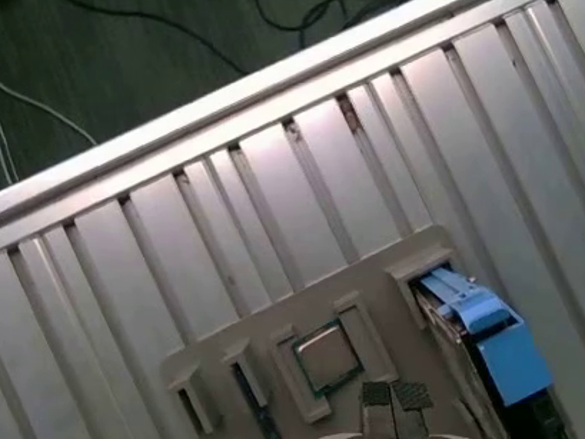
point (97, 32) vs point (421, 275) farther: point (97, 32)
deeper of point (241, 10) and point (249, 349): point (241, 10)
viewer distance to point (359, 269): 0.368 meters
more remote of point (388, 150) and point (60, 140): point (60, 140)
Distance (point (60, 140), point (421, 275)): 1.053 meters
